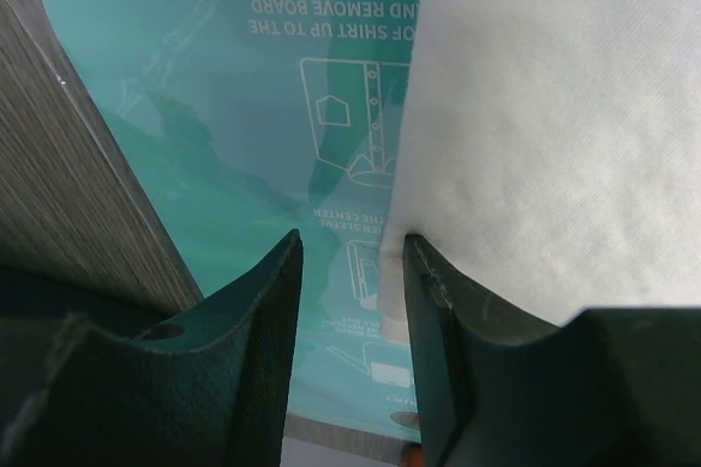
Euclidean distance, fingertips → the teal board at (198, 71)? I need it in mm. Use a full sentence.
The distance separating the teal board at (198, 71) from the fingertips is 68 millimetres.
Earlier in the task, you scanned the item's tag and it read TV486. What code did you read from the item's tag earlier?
The tag I scanned earlier read TV486.
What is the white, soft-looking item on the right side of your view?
A piece of white fabric
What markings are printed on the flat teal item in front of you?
White text and line drawings of shirts
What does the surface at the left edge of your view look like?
Grey-brown with a wood-like grain
